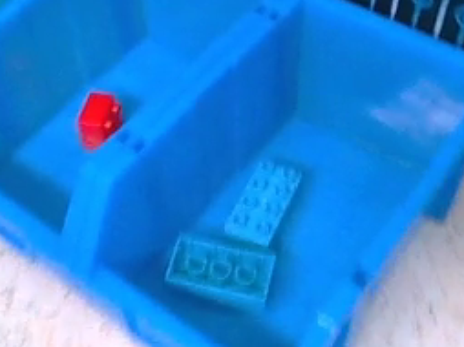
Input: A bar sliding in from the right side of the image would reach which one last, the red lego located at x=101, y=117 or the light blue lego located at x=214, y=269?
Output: The red lego
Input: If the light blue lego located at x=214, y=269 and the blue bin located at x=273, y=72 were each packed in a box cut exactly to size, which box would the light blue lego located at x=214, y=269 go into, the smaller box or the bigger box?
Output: The smaller box
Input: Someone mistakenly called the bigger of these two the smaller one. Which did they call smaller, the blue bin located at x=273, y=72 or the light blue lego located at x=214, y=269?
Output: The blue bin
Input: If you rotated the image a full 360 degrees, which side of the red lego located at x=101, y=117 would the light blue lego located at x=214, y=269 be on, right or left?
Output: Right
